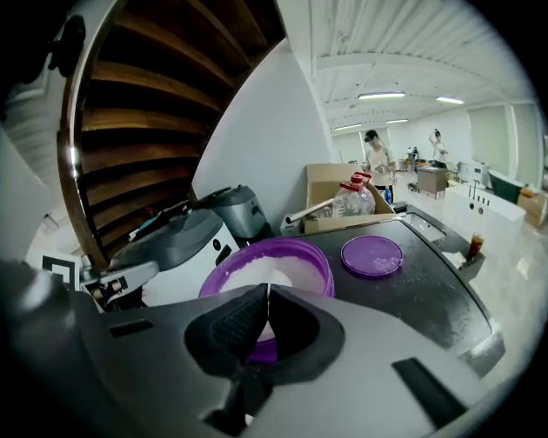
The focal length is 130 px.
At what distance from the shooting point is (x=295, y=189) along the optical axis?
1.369 metres

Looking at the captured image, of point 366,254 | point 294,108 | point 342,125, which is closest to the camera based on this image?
point 366,254

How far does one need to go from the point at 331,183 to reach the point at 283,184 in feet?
1.659

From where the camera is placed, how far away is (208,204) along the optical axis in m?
0.956

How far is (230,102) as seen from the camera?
1.033 m

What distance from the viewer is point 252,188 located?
1447 millimetres

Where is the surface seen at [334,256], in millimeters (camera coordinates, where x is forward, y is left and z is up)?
(356, -177, -110)

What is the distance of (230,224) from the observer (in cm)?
98.8

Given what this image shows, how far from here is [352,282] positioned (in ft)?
0.854

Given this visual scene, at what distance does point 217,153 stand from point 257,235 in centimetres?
104.0

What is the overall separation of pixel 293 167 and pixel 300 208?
0.448 m

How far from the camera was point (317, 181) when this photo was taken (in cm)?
110.6

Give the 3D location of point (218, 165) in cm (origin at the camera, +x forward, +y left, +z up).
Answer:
(138.5, 63.4, 62.0)

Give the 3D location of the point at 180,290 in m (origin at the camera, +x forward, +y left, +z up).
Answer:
(0.330, 0.296, -0.228)

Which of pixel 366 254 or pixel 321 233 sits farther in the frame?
pixel 321 233

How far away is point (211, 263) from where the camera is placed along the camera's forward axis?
1.496ft

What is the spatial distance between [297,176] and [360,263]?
45.94 inches

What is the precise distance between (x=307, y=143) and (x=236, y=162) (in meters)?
0.773

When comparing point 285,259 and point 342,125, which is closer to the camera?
point 285,259

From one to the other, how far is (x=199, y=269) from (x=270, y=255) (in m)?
0.328

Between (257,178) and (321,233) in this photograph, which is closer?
(321,233)

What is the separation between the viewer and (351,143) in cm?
473.9

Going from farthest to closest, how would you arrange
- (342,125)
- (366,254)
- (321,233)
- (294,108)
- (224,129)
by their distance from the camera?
(342,125) > (224,129) > (294,108) > (321,233) > (366,254)
